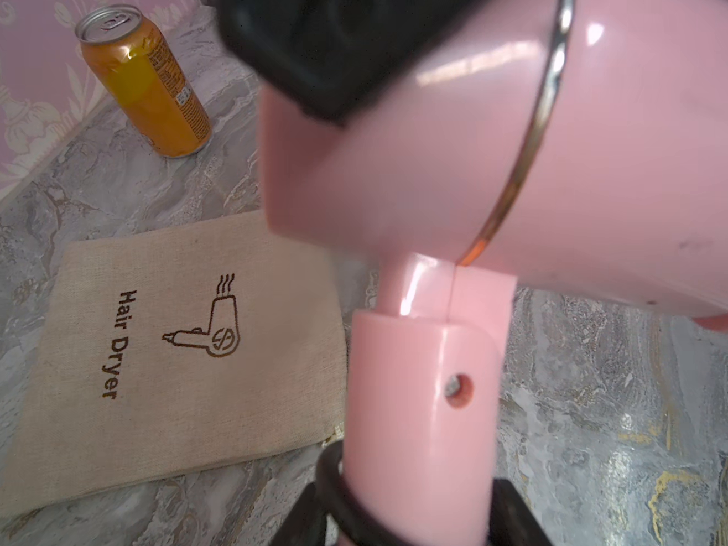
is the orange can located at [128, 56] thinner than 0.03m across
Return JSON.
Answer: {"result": false}
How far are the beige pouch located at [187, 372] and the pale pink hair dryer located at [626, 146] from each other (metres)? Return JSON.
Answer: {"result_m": 0.327}
